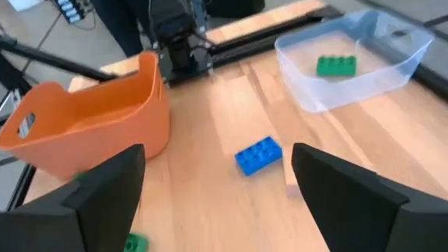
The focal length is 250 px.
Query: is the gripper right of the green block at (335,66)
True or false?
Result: False
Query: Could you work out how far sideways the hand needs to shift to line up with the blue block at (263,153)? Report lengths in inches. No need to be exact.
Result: Around 3 inches right.
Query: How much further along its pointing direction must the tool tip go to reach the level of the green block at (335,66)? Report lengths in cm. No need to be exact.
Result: Looks like 35 centimetres.
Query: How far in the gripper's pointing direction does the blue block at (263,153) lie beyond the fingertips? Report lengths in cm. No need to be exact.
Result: About 22 centimetres along the axis.
